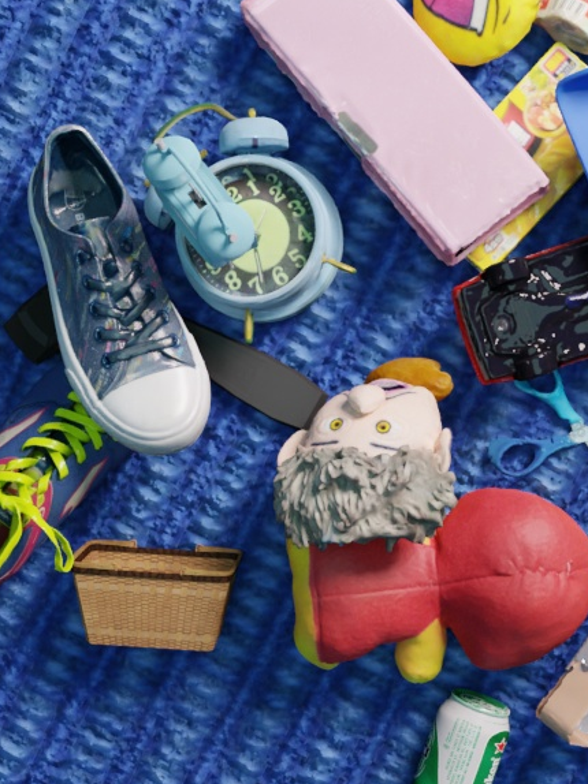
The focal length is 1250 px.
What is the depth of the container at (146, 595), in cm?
88.2
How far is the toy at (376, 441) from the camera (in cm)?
83.0
